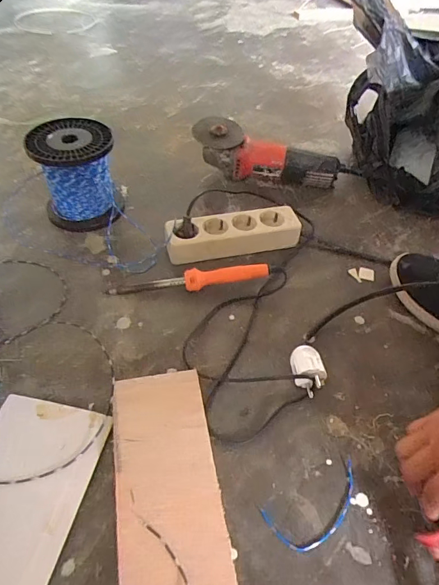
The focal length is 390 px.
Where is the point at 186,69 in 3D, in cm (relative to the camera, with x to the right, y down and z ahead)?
(-8.7, -59.0, 104.2)

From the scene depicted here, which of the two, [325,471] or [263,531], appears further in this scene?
[325,471]

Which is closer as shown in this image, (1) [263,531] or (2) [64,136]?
(1) [263,531]

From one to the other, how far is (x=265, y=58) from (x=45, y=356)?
3.605ft

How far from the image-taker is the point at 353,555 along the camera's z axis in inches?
13.94

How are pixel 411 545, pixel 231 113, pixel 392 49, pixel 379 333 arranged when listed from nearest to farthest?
pixel 411 545
pixel 379 333
pixel 392 49
pixel 231 113

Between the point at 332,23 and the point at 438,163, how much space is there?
114.8 cm

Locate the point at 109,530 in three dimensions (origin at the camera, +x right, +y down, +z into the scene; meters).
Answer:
(-0.100, 0.217, 0.358)

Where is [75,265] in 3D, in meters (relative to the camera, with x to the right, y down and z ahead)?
(-0.208, -0.039, 0.569)

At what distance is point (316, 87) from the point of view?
1.066 m

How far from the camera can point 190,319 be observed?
0.515 meters

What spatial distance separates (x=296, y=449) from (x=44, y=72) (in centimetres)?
111.4

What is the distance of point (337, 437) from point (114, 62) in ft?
3.618

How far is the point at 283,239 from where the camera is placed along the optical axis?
59.9cm

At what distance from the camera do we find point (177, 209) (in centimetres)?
68.6

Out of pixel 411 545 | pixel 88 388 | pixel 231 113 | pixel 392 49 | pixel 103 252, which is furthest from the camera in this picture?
pixel 231 113

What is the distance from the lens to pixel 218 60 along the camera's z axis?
3.784 ft

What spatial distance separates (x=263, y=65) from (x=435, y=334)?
94.8 centimetres

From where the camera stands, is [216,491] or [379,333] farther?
[379,333]

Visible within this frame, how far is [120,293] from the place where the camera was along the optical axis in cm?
53.5

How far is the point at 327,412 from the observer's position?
1.450 feet

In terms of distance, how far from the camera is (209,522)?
13.78 inches

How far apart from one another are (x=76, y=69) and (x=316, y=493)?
3.629 feet
